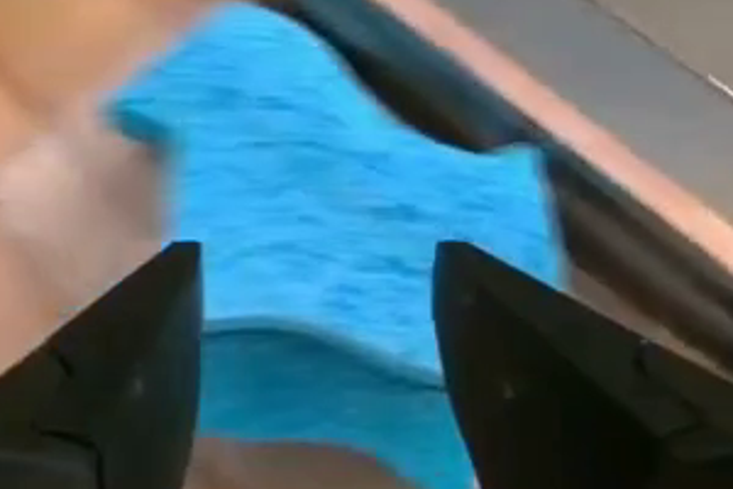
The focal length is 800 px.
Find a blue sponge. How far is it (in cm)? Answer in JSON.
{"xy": [318, 199], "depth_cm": 21.5}
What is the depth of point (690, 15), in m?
1.236
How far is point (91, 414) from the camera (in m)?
0.062
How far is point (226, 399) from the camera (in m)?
0.221
